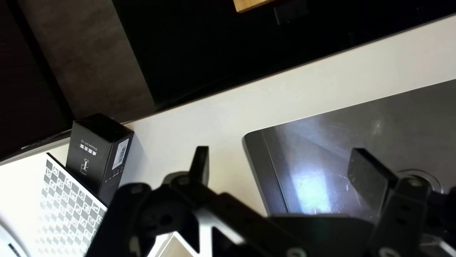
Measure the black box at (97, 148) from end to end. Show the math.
Real span ≈ 13.9 cm
Edge pixels: (87, 186), (106, 117)
Span in pixels = √((106 - 87)² + (186 - 117)²) = 72 px
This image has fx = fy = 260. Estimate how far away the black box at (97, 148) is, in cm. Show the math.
Distance = focal length × real span / span in pixels = 260 × 13.9 / 72 = 50.2 cm
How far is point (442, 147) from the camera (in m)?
0.549
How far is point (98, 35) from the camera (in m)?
1.449
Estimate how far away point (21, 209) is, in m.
0.700
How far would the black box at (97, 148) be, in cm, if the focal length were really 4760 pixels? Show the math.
Distance = focal length × real span / span in pixels = 4760 × 13.9 / 72 = 918.9 cm
